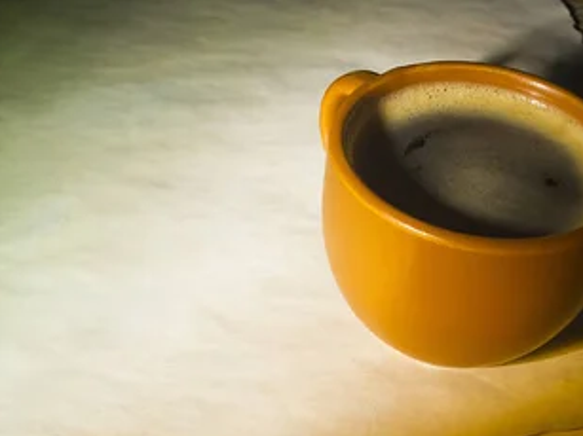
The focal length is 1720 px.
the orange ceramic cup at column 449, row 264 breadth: 10 centimeters
